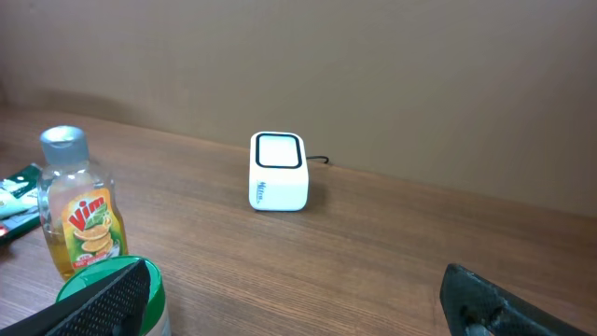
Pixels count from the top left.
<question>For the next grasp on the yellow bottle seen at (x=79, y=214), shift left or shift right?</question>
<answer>Left.</answer>
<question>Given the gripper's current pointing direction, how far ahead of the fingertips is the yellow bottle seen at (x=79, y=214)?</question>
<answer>6.0 in.</answer>
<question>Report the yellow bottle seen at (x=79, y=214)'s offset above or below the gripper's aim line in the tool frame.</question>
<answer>3.1 in down.</answer>
